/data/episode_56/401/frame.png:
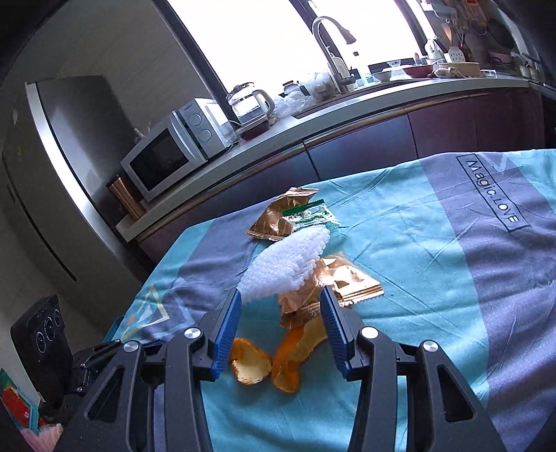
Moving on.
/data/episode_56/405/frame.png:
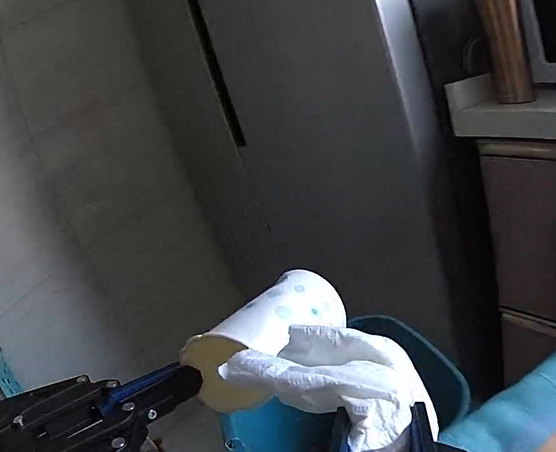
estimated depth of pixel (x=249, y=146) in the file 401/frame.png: 58 centimetres.
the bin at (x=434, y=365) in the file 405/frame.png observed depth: 34 centimetres.
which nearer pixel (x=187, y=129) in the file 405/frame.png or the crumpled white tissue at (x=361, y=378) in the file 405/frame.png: The crumpled white tissue at (x=361, y=378) in the file 405/frame.png.
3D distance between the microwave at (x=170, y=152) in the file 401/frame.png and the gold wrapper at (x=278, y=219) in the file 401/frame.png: 67 centimetres.
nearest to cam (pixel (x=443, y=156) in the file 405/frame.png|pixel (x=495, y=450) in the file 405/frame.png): Pixel (x=495, y=450) in the file 405/frame.png.
